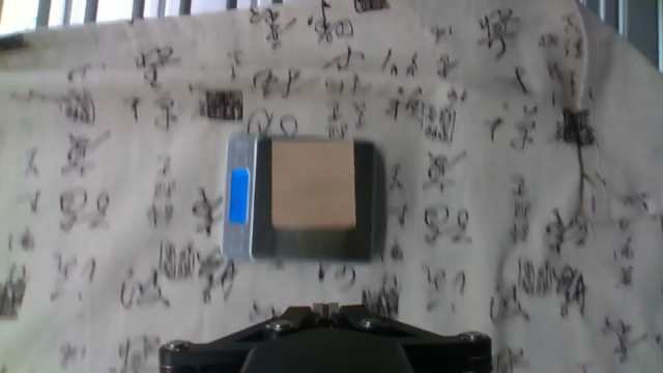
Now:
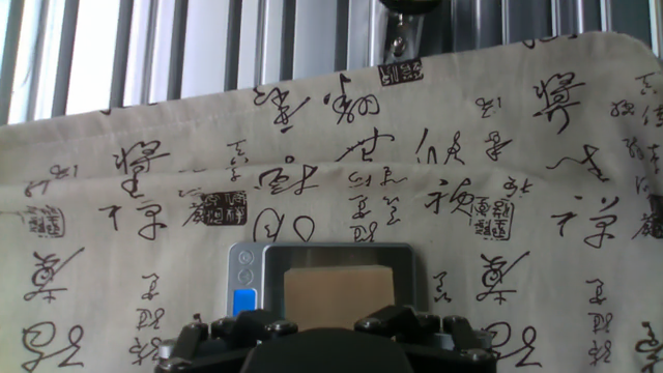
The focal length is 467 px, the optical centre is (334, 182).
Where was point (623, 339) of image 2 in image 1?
[537, 223]
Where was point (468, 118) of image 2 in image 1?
[425, 43]
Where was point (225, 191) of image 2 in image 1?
[225, 90]
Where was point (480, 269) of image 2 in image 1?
[426, 164]
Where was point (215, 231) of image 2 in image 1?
[217, 124]
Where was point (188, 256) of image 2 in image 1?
[194, 142]
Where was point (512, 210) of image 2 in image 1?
[454, 117]
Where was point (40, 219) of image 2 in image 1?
[75, 106]
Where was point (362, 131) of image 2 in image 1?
[338, 48]
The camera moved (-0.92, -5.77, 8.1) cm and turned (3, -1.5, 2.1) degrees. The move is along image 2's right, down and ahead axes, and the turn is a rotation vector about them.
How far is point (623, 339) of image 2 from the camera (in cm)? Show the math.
In image 1: (537, 223)
Lens distortion: small
Corrected for the turn = (537, 223) rotated by (-3, 1.5, -2.1) degrees = (555, 241)
Shift in y = 241 - 339 = -98 px
Pixels from centre = 241 - 182 = 59 px
Depth = (focal length · move down - pixels from centre · move ahead) / shift = (467 · (-5.77) - 59 · 8.1) / (-98) = (-2694.59 - 477.9) / (-98) = -3172.49 / (-98) = 32.4 cm
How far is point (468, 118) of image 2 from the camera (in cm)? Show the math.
In image 1: (425, 43)
Lens distortion: small
Corrected for the turn = (425, 43) rotated by (-3, 1.5, -2.1) degrees = (432, 65)
Shift in y = 65 - 118 = -53 px
Pixels from centre = 65 - 182 = -117 px
Depth = (focal length · move down - pixels from centre · move ahead) / shift = (467 · (-5.77) - (-117) · 8.1) / (-53) = (-2694.59 - (-947.7)) / (-53) = -1746.89 / (-53) = 33.0 cm
